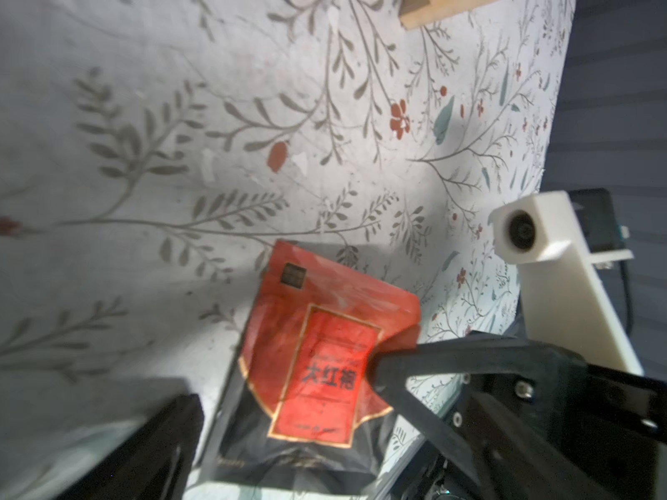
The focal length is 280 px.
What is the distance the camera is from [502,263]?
0.350 m

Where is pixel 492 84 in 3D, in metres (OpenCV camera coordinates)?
(0.127, -0.123, 0.224)

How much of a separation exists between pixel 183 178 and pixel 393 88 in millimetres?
110

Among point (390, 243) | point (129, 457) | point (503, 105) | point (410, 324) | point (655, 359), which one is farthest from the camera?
point (655, 359)

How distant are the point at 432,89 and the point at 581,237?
0.110m

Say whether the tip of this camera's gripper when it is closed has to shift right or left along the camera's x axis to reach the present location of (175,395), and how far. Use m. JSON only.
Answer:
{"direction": "left", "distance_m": 0.051}

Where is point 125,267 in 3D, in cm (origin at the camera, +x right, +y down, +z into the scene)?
(-5.7, 0.4, 7.6)

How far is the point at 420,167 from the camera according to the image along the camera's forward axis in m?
0.174

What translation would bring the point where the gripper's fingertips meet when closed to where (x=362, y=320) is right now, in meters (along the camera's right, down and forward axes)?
(0.014, -0.020, 0.034)

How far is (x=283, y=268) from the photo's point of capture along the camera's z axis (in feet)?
0.365

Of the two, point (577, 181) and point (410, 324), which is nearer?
point (410, 324)

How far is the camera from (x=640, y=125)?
1.233 feet

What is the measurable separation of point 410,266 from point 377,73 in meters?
0.110

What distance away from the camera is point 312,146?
0.113 meters

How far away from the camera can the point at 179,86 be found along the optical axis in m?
0.077

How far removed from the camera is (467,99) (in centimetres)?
19.9

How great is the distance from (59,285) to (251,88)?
0.242ft

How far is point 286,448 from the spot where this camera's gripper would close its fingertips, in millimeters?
44

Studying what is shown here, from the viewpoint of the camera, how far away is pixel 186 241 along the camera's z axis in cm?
8.6

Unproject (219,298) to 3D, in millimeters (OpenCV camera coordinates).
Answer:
(-40, 16, 97)

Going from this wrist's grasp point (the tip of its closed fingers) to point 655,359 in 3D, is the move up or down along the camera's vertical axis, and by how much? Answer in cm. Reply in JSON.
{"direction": "down", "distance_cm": 9.5}

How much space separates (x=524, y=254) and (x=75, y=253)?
19.6cm

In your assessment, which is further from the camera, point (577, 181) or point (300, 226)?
point (577, 181)

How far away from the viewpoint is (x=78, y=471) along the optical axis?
0.255 feet

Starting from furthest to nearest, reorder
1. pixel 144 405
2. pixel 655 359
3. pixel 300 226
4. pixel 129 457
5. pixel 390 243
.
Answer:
pixel 655 359, pixel 390 243, pixel 300 226, pixel 144 405, pixel 129 457

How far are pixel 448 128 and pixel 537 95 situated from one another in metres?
0.217
